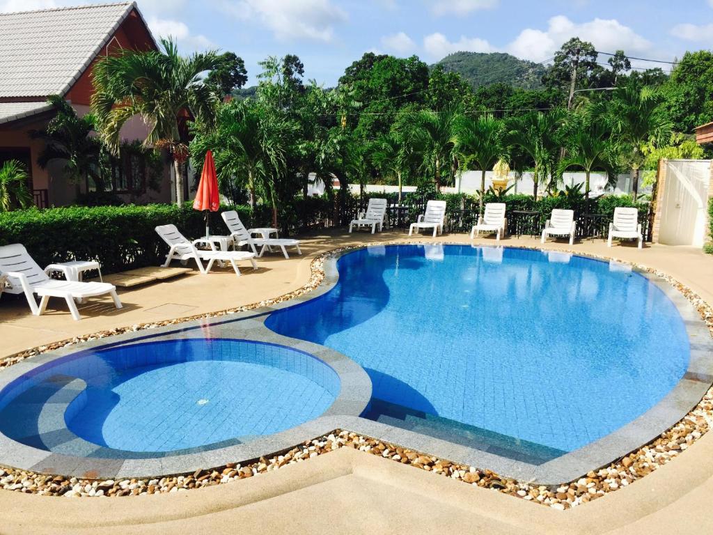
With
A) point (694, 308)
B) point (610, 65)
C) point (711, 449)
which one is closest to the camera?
point (711, 449)

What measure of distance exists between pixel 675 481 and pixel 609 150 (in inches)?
558

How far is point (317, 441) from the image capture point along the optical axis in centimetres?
436

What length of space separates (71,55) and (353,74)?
50629 mm

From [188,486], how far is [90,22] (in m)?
19.5

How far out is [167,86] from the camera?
12.1 meters

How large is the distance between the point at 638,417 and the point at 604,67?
235 feet

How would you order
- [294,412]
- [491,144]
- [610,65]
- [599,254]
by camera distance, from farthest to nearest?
[610,65]
[491,144]
[599,254]
[294,412]

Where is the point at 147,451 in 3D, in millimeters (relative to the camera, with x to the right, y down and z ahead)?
(-1739, 1530, 4676)

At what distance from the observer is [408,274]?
1273 centimetres

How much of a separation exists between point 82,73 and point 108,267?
912cm

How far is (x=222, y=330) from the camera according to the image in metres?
7.27

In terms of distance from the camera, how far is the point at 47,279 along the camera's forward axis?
26.8ft

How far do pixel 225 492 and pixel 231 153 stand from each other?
436 inches

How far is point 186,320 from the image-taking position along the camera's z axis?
773cm

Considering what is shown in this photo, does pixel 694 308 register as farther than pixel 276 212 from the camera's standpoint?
No

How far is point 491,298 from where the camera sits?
34.4ft

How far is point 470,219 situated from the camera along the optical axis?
18.4 metres

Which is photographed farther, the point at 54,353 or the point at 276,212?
the point at 276,212

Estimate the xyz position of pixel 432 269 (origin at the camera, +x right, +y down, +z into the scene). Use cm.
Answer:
(180, 6, 1323)

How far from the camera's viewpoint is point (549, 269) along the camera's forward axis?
43.7 feet

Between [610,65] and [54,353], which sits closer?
[54,353]

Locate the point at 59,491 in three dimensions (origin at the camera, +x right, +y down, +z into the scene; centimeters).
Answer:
(-192, 145, 362)
